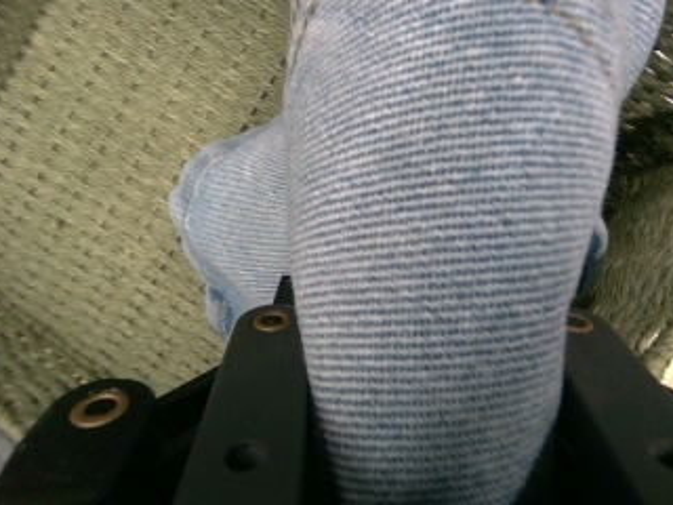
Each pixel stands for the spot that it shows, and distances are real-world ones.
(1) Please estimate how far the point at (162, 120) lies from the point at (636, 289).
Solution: 24.7 cm
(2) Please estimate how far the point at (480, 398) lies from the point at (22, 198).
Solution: 31.6 cm
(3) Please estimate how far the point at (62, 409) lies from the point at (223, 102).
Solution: 22.1 cm
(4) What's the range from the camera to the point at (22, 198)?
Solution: 29.0 cm
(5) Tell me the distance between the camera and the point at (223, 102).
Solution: 25.7 cm
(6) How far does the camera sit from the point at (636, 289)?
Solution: 13.9 cm
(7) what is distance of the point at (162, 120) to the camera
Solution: 26.6 cm
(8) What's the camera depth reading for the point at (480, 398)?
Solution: 5.9 cm
